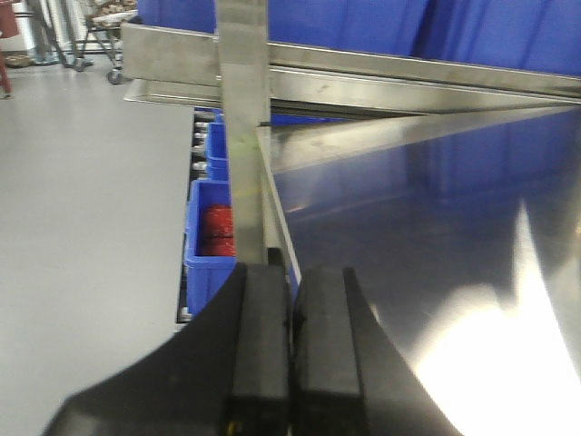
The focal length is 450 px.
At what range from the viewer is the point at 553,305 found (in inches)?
11.51

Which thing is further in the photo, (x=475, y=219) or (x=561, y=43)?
(x=561, y=43)

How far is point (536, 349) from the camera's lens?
0.259m

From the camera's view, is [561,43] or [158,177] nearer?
[561,43]

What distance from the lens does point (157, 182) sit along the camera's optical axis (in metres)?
2.038

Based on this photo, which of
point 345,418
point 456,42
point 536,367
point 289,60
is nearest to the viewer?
point 345,418

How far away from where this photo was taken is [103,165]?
217.8cm

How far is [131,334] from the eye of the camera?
134.9 centimetres

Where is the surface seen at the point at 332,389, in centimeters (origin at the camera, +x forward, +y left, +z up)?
(7.3, -0.9, -3.1)

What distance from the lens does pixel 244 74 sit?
1.911ft

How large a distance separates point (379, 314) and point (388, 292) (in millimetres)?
25

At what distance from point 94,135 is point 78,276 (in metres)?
1.336

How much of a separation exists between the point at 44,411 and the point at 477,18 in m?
1.331

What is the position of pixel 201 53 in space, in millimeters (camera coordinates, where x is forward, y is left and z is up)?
(606, 105, 195)

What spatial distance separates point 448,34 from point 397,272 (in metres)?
0.527

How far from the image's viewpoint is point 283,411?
7.3cm

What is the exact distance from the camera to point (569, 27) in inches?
27.36

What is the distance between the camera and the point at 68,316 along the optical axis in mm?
1269

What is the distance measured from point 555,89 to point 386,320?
605 millimetres

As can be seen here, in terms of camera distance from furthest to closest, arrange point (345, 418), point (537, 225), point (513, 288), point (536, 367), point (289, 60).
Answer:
point (289, 60), point (537, 225), point (513, 288), point (536, 367), point (345, 418)

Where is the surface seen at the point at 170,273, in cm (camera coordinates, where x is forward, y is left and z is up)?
(159.1, 38.8, -27.1)

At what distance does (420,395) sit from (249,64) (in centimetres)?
54.9

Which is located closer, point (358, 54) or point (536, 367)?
point (536, 367)
